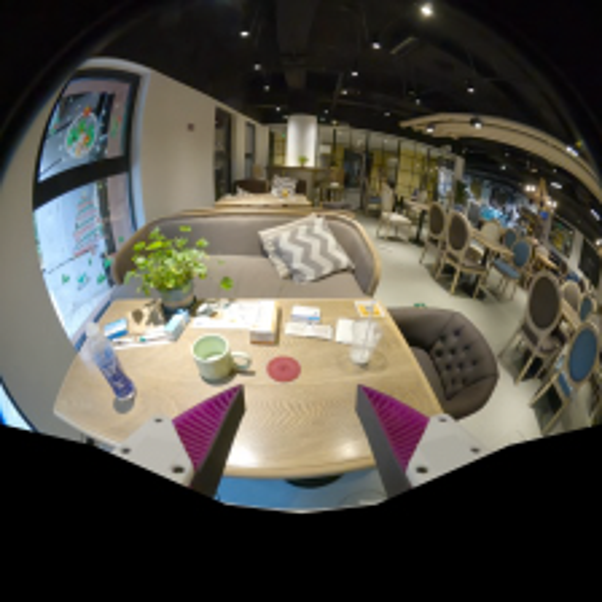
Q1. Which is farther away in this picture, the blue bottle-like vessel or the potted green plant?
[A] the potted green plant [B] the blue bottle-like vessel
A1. [A]

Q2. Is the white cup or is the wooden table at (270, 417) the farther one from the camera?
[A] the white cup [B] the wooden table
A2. [A]

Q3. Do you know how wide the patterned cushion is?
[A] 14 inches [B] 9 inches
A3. [A]

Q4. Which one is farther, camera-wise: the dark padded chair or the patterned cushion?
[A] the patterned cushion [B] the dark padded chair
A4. [A]

